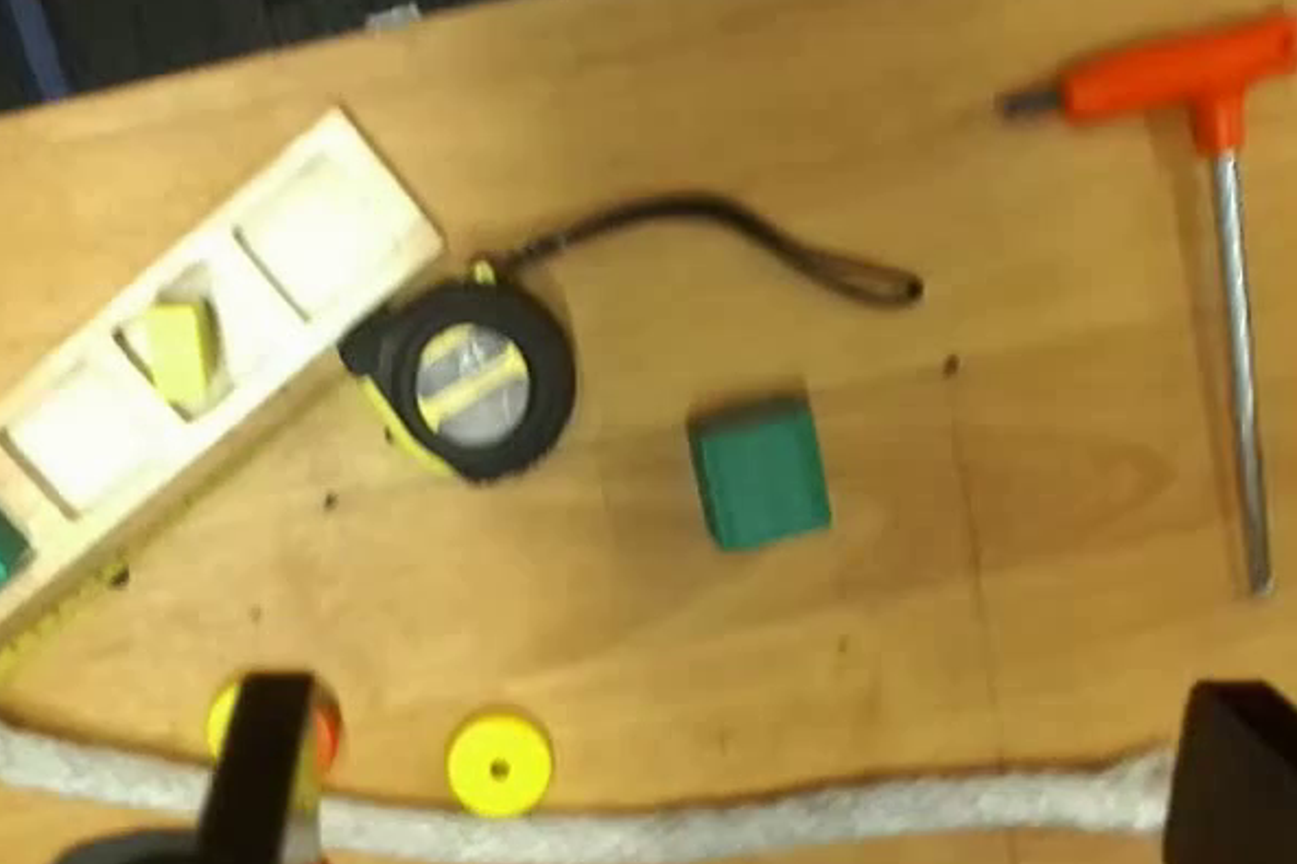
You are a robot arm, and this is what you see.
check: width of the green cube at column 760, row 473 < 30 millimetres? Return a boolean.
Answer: false
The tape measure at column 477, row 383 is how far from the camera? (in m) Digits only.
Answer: 0.502
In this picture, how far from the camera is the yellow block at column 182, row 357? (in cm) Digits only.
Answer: 50.8
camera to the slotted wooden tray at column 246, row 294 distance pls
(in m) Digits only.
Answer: 0.521
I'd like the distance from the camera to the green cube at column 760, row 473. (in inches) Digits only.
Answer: 20.4
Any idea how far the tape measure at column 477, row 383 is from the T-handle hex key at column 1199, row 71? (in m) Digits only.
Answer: 0.245
